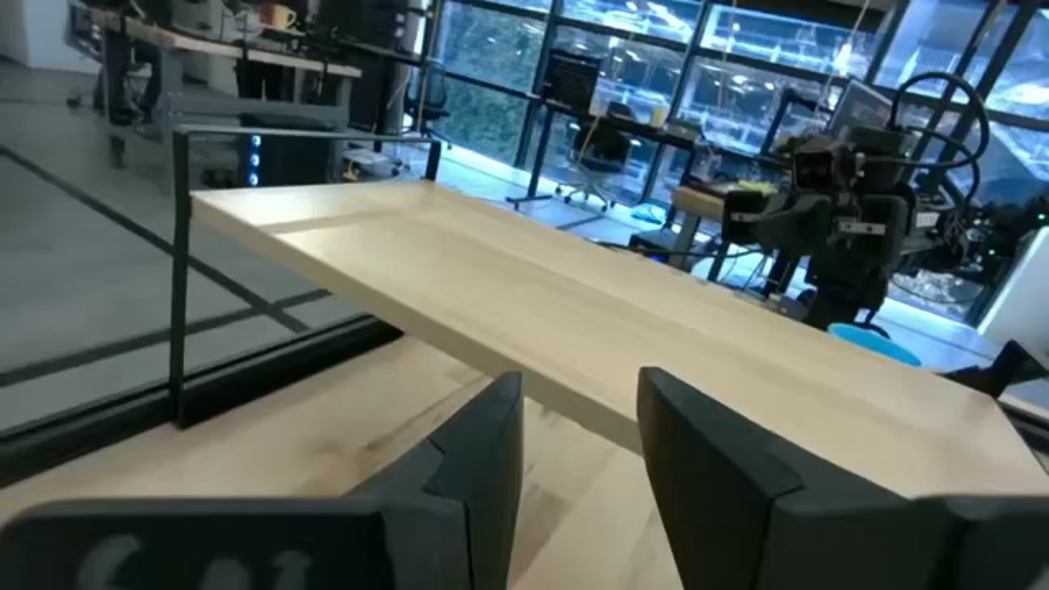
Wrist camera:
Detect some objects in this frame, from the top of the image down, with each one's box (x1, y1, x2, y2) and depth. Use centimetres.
- office desk: [72, 2, 361, 166]; 297.3 cm
- black computer monitor: [543, 49, 602, 113]; 416.6 cm
- black office chair: [405, 64, 452, 151]; 481.0 cm
- office desk: [508, 102, 695, 206]; 429.1 cm
- black computer tower: [238, 115, 334, 187]; 323.6 cm
- black office chair: [554, 121, 633, 211]; 451.8 cm
- office desk: [193, 182, 1049, 497]; 25.6 cm

